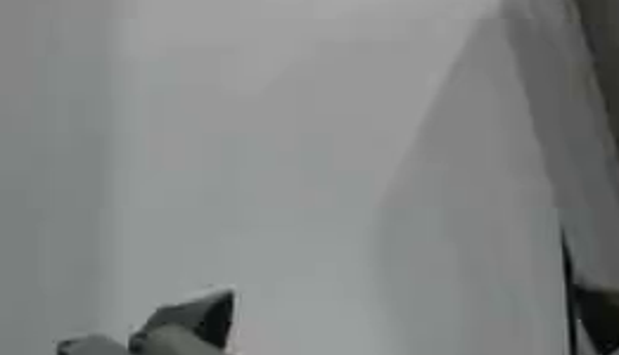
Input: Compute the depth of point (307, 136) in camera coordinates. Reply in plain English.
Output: It's roughly 1.38 metres from the lens.
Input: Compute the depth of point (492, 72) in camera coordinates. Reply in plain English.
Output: It's roughly 1.31 metres from the lens.
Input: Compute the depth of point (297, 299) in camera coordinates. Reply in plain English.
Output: It's roughly 1.37 metres from the lens.
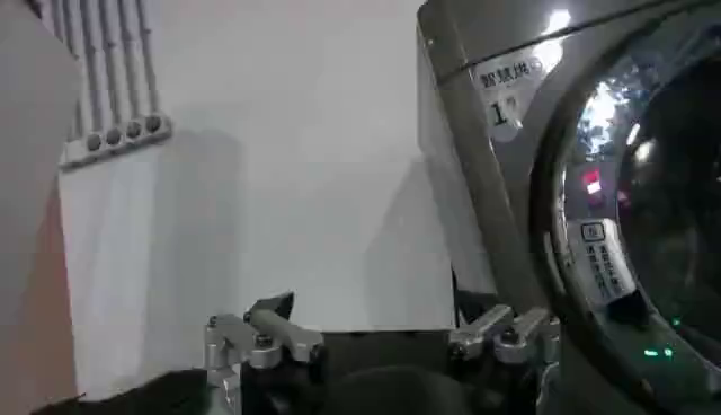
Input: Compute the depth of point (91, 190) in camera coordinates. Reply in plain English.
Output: It's roughly 1.58 metres from the lens.
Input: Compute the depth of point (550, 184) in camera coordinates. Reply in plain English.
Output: It's roughly 0.47 metres from the lens.
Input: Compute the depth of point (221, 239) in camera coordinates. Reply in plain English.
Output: It's roughly 1.45 metres from the lens.
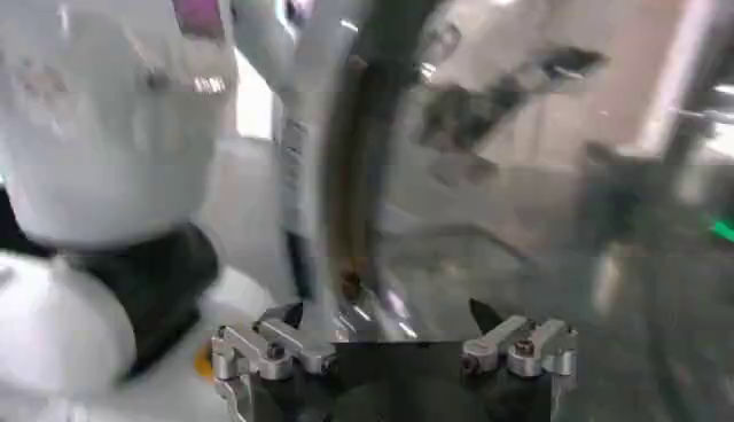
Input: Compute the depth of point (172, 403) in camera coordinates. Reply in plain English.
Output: It's roughly 0.45 metres from the lens.
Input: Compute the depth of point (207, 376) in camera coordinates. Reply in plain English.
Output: It's roughly 0.49 metres from the lens.
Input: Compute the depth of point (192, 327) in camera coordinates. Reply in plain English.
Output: It's roughly 0.55 metres from the lens.
